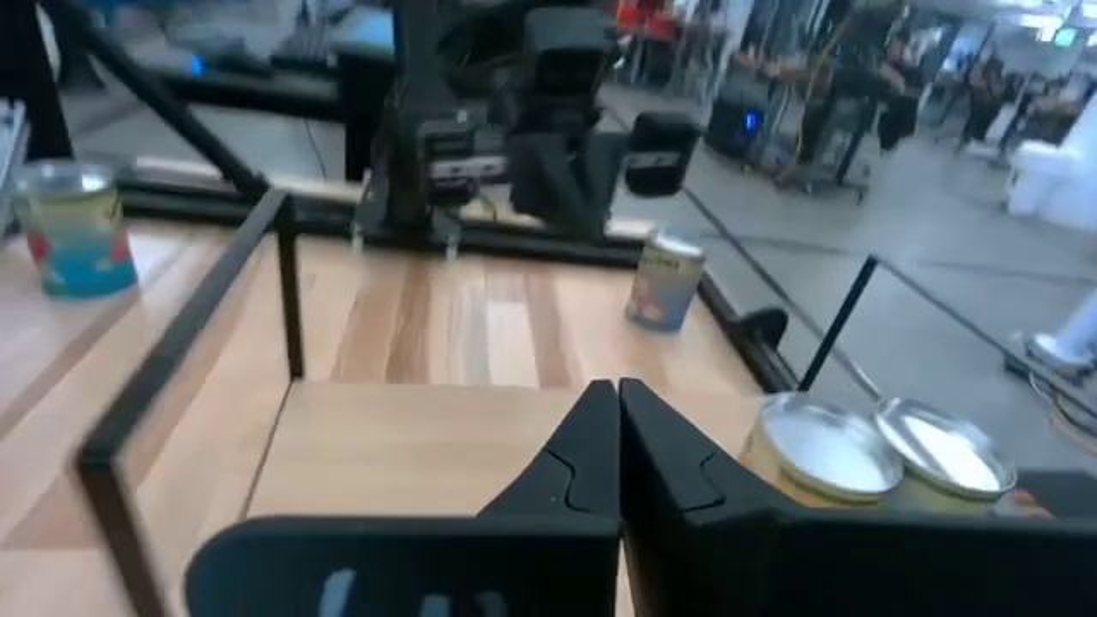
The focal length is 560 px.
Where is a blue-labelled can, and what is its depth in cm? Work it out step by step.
Position in the image: (65, 194)
Edges: (57, 162), (88, 297)
Span in pixels = √((88 - 57)² + (297 - 162)²) = 139 px
Actual span ≈ 11.4 cm
Distance = focal length · actual span / span in pixels = 560 · 11.4 / 139 = 45.9 cm
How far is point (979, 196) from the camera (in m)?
4.47
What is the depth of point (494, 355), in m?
0.52
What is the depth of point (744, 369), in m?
0.57
